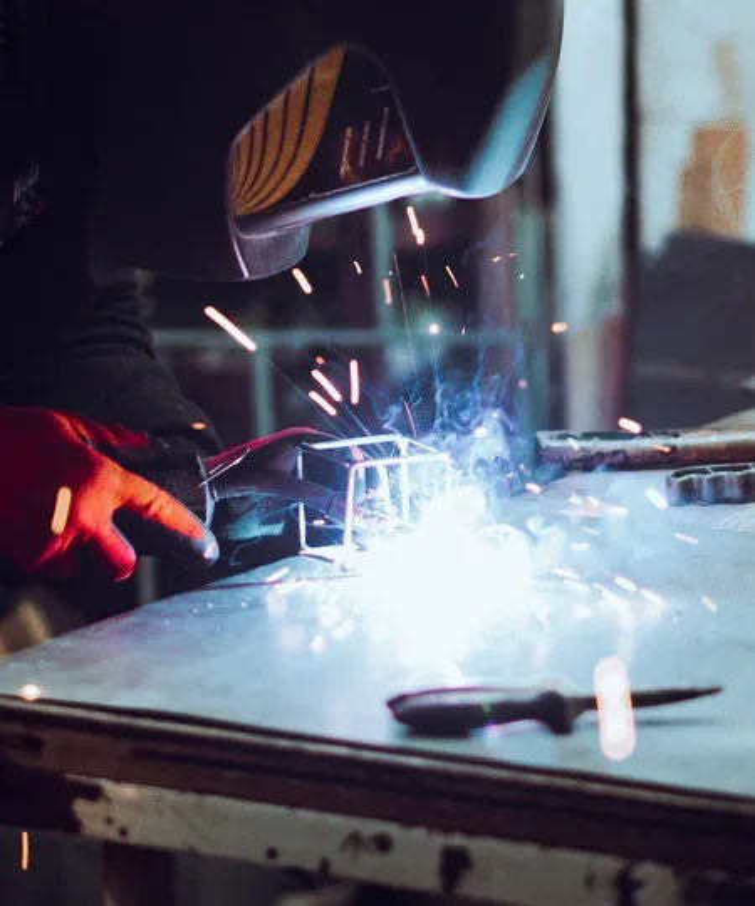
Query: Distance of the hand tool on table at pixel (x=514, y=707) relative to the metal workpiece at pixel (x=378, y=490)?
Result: 0.4 meters
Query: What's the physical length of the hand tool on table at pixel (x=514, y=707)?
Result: 0.2 meters
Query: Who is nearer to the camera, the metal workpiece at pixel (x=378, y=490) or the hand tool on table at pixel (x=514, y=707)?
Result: The hand tool on table
